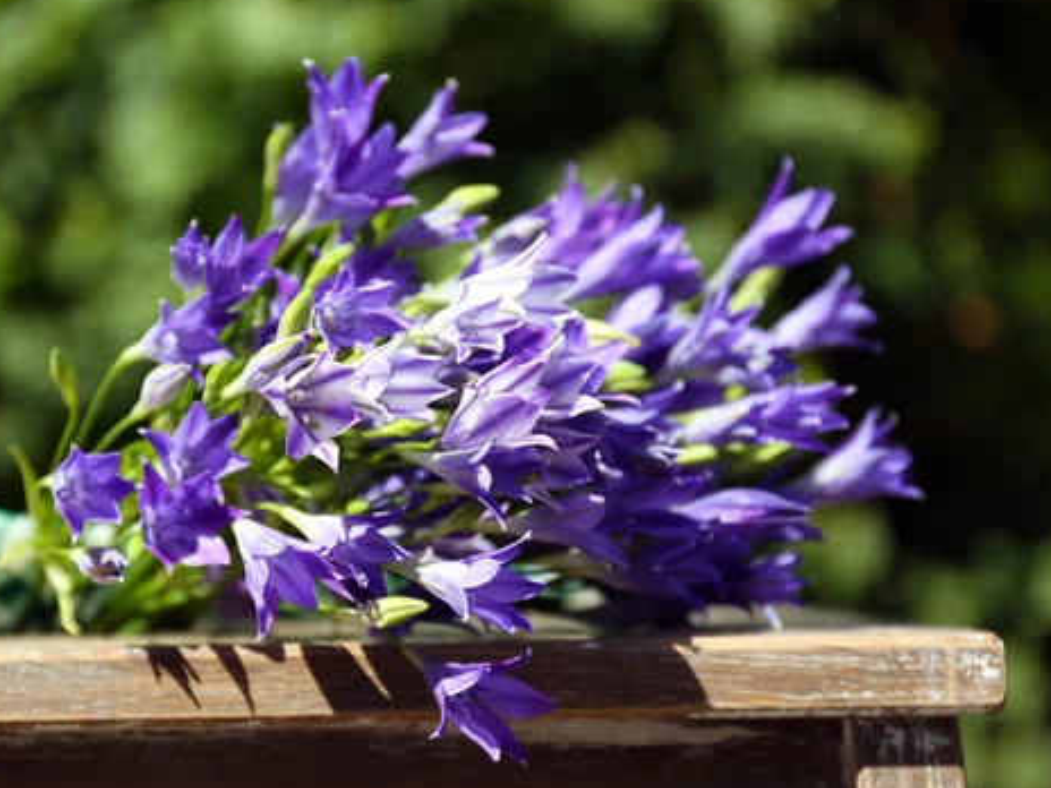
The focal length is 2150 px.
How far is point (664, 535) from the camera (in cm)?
56.3
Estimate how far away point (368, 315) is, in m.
0.517
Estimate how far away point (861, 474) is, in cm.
61.4
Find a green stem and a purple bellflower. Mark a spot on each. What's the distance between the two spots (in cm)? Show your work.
Green stem: pixel (105, 392), depth ≈ 55.2 cm
Purple bellflower: pixel (340, 157), depth ≈ 56.7 cm
Difference across the image ≈ 8.6 cm
Depth difference = 56.7 - 55.2 = 1.5 cm
Distance = √(difference across the image² + depth difference²) = √(8.6² + 1.5²) = 8.7 cm
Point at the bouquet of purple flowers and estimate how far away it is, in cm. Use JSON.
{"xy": [460, 413], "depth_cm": 51.5}
